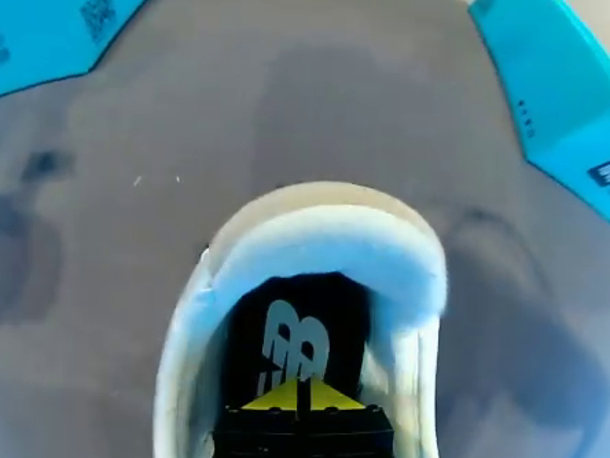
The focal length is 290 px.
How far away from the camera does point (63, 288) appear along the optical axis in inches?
5.13

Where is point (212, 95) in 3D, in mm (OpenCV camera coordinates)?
(-63, -94, 178)

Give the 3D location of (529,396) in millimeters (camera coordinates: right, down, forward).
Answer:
(208, 142, 170)

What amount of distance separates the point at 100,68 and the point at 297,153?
0.625ft

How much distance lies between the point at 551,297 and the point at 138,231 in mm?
344

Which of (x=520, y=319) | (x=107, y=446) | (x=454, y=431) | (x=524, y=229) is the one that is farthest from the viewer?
(x=524, y=229)

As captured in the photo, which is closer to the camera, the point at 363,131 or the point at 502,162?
the point at 363,131

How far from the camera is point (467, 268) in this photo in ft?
0.60

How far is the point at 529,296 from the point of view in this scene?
0.629 ft

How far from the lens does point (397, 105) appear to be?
20.5cm

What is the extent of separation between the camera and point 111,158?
0.511 ft

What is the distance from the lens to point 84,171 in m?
0.15

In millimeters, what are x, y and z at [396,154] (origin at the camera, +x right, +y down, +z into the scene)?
(63, -53, 192)

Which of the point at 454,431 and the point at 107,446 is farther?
the point at 454,431

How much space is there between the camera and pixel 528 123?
8.72 inches

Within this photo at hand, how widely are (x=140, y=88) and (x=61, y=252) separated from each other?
0.13 meters

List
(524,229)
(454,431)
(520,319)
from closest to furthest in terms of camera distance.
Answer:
(454,431) → (520,319) → (524,229)

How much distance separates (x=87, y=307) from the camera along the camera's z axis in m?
0.13

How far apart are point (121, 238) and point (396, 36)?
293mm

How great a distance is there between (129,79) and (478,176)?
0.29 metres

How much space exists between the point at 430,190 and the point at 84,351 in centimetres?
25.0

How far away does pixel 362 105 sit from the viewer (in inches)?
7.79
